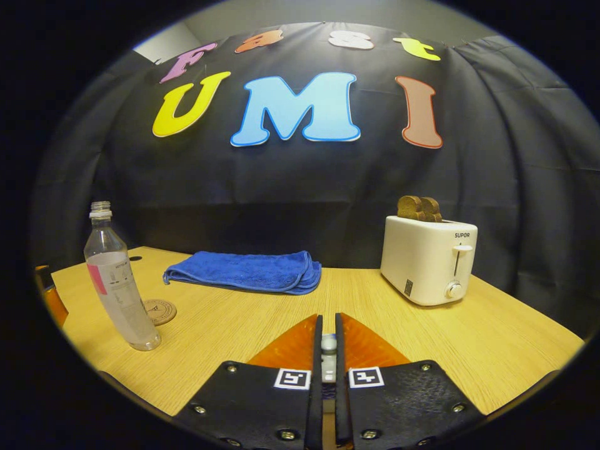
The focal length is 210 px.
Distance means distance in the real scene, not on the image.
distance from the spot at column 337, row 155 to the spot at column 208, row 192 is roughly 20 centimeters
From the spot at column 242, row 239 to the spot at column 256, row 194 it is 8 centimeters.
Measured from the camera, the spot at column 337, row 155 is 25 centimeters away.
The spot at column 256, row 194 lies at roughly 27 centimeters from the camera.
In camera coordinates, the spot at column 208, row 192 has a depth of 28 centimeters.
The spot at column 198, row 254 has a depth from the camera of 27 centimeters.
The camera sees the spot at column 487, row 252 at a depth of 21 centimeters.
In camera coordinates, the spot at column 242, row 239 has a depth of 28 centimeters.
